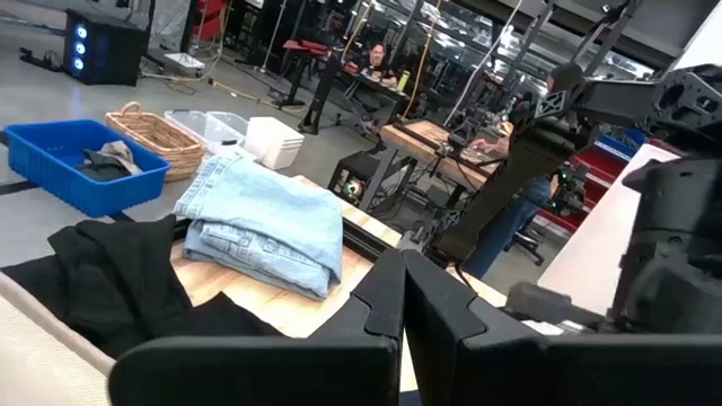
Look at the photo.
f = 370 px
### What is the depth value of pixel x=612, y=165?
297.8 centimeters, roughly.

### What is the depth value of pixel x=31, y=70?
246.7 centimeters, roughly.

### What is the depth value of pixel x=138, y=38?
271.0 centimeters, roughly.

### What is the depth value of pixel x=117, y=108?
249.9 centimeters, roughly.

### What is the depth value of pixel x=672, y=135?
25.7 centimeters, roughly.

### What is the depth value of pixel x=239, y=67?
430.7 centimeters, roughly.

